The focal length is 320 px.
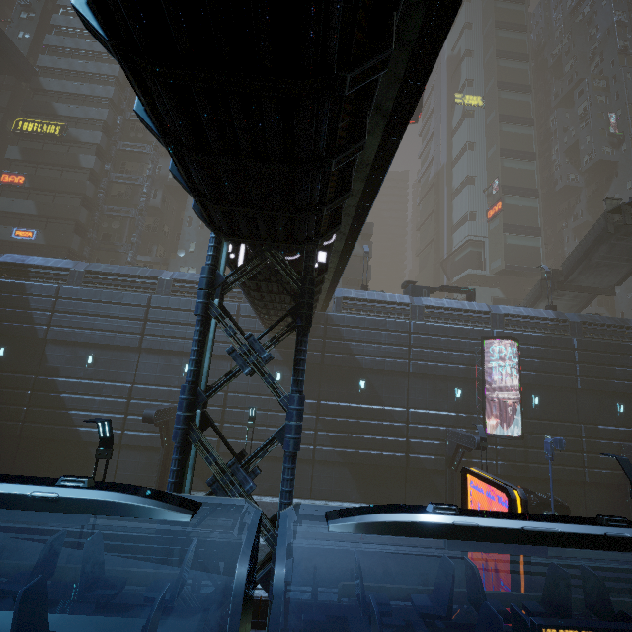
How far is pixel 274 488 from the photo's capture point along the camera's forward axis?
19.7 metres

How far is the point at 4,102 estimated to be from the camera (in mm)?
36188

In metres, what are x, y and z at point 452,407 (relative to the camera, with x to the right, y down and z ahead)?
(9.27, 6.19, 21.42)

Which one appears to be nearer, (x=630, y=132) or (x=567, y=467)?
(x=567, y=467)

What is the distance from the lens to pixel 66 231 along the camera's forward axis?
32219 millimetres

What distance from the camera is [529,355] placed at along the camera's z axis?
2230cm

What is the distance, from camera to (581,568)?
5578 millimetres

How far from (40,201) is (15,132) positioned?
8.43 meters

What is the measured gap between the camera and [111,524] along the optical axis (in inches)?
563

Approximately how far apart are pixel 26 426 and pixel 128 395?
6074mm

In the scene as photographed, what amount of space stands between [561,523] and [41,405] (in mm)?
25549

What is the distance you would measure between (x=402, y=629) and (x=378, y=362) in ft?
55.3

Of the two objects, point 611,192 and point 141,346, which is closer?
point 141,346

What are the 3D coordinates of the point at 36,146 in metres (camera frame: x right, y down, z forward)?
(-30.04, -18.17, 33.91)

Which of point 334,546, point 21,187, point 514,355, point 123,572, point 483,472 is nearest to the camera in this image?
point 123,572

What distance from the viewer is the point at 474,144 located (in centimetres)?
4956

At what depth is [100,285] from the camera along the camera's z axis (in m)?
21.8

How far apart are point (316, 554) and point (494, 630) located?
11375 mm

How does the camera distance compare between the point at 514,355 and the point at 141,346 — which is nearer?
the point at 141,346

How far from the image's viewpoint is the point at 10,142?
36625mm

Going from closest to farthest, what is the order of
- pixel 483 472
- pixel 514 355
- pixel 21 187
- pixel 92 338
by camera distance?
pixel 483 472, pixel 92 338, pixel 514 355, pixel 21 187

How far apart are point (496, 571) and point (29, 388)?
2704 centimetres

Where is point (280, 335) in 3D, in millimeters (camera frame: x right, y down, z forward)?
(-995, 547, 8969)
